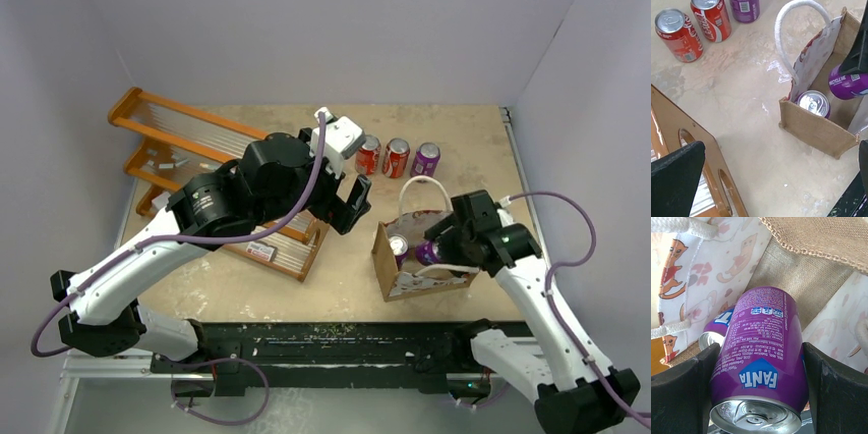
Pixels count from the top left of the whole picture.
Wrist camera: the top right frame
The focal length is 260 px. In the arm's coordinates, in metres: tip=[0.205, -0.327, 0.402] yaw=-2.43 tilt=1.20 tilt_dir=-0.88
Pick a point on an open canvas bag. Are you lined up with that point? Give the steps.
Open canvas bag: at (814, 133)
Going straight down, the gripper lands at: (777, 185)
Offset right in the picture ≈ 0.063 m
Offset up in the picture ≈ 0.084 m
Picture right, in the arm's axes = (cos(yaw), sin(yaw)) = (cos(-2.43), sin(-2.43)) = (-0.757, -0.653)
Picture up, in the arm's axes = (-sin(yaw), cos(yaw)) = (0.653, -0.757)
Move = offset right × picture right + offset up × picture up = 0.063 × (-0.757, -0.653) + 0.084 × (0.653, -0.757) = (0.007, -0.105) m
Target = tip + move = (0.205, -0.327) + (0.007, -0.105) = (0.212, -0.432) m
Length of the move = √(0.007² + (-0.105)²) = 0.105 m
Lined up (within 0.02 m)? 0.105 ≥ 0.02, so no
